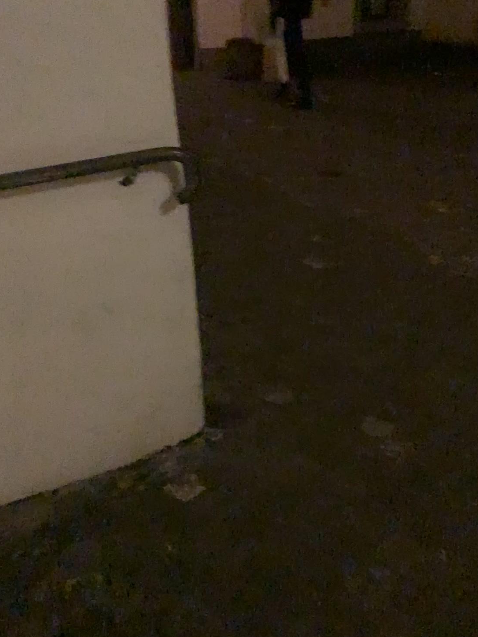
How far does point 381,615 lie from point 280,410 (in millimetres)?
776

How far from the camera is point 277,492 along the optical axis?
72.9 inches

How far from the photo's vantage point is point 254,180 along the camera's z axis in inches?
176

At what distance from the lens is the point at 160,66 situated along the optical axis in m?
1.58

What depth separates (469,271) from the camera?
3.11 m

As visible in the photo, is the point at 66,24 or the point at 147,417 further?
the point at 147,417

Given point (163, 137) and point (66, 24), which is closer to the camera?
point (66, 24)

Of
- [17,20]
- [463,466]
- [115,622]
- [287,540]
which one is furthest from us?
[463,466]

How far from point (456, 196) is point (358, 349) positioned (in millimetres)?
2025

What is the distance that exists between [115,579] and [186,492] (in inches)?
12.2

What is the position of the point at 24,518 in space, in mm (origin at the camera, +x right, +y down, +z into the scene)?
(-568, 528, 1850)

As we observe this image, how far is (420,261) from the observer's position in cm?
322

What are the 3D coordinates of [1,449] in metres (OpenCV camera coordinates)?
(-0.63, 0.35, 1.84)

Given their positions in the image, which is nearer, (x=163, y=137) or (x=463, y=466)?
(x=163, y=137)

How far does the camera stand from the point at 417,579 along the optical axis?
5.16 feet

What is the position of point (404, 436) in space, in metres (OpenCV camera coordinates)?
(0.49, 0.35, 2.02)

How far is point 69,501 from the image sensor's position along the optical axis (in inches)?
74.4

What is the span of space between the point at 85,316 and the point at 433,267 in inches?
74.7

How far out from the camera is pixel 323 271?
3.13m

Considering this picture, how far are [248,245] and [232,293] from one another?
0.58 m

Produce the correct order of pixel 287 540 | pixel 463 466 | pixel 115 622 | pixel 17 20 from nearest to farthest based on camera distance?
pixel 17 20 → pixel 115 622 → pixel 287 540 → pixel 463 466

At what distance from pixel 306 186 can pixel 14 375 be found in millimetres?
2911

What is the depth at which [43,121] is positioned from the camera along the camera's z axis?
1534 millimetres
